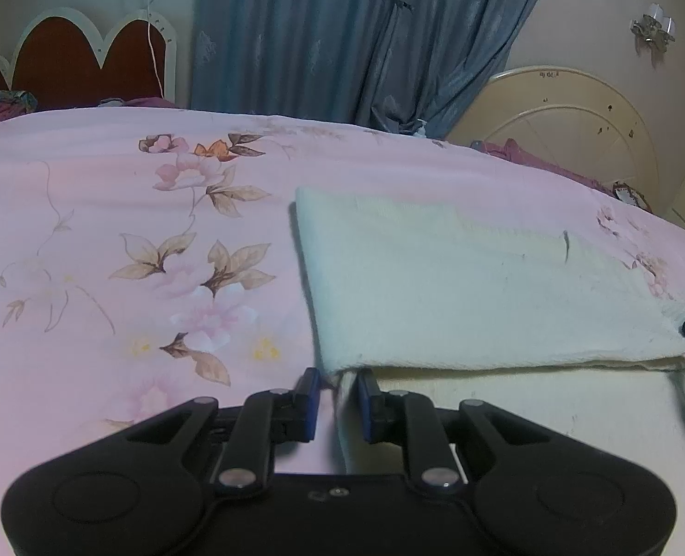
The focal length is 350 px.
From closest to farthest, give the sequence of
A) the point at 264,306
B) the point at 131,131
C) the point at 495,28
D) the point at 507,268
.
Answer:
the point at 264,306, the point at 507,268, the point at 131,131, the point at 495,28

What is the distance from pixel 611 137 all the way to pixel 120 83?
99.65 inches

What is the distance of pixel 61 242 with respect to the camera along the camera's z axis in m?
0.174

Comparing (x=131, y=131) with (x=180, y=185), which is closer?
(x=180, y=185)

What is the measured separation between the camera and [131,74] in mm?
1105

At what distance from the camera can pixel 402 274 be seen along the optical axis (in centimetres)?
19.9

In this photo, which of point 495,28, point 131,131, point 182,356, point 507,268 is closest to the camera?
point 182,356

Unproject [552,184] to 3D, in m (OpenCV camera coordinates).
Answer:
(0.328, -0.152, 0.455)

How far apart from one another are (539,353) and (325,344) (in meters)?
0.122

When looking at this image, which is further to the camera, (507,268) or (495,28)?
(495,28)

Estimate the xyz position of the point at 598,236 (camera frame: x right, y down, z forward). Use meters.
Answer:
(0.348, -0.062, 0.371)

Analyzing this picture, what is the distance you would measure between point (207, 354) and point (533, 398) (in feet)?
0.545

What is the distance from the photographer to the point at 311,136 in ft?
1.185

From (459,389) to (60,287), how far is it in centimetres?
22.4

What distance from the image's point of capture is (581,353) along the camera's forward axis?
0.579 ft

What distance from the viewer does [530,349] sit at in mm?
172

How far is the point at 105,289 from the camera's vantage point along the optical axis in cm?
15.8

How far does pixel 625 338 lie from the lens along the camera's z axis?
20.2 centimetres

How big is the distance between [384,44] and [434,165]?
1.131 metres

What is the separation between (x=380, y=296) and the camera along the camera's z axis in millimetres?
181

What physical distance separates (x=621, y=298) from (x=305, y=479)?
33.6cm

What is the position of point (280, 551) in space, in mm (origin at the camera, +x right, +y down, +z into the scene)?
(-11, 46, 44)

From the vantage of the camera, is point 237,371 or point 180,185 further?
point 180,185
